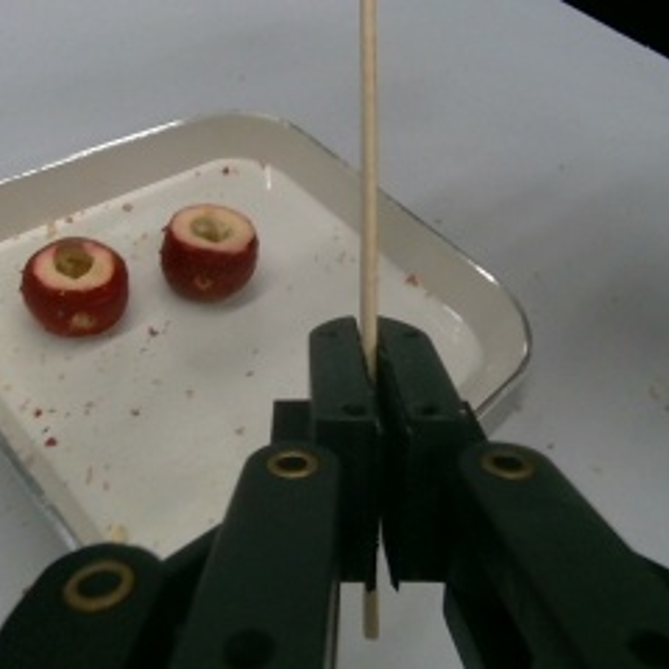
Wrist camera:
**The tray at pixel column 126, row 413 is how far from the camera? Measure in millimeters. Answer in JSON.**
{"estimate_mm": 163}

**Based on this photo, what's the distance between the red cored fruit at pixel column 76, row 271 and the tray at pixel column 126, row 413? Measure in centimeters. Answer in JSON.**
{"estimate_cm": 4.4}

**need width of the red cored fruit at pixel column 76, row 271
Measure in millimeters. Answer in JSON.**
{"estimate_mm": 27}

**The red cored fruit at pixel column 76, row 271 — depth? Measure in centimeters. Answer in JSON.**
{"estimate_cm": 17.3}

